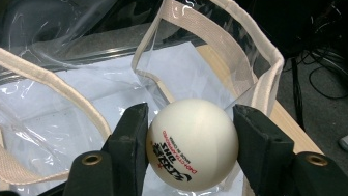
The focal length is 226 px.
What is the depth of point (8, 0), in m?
0.176
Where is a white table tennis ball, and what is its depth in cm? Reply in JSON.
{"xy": [192, 142], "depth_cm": 8.4}
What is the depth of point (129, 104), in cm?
35.6
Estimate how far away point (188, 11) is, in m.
0.269
